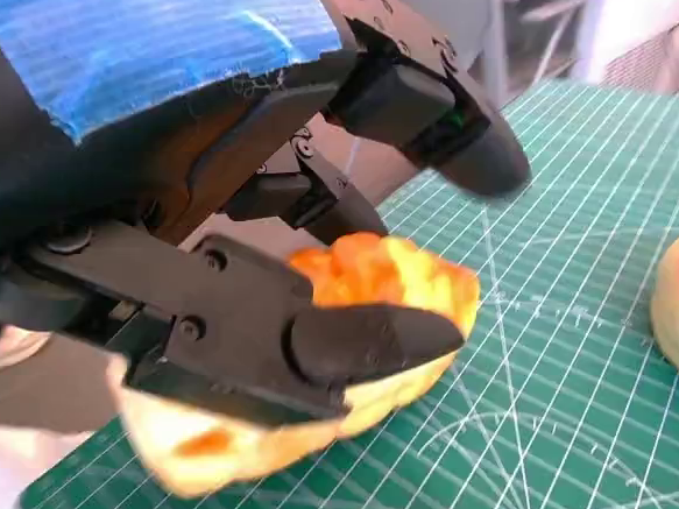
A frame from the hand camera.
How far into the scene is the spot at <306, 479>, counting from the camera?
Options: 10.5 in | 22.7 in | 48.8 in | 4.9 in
4.9 in
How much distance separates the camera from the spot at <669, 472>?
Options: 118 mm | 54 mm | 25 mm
118 mm
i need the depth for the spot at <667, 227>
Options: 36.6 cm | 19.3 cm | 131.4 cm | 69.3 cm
19.3 cm
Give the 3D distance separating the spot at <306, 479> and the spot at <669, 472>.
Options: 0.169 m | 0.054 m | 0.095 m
0.095 m
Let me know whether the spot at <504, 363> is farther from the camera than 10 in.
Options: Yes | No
No
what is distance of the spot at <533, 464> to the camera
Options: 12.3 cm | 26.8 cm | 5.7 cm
12.3 cm
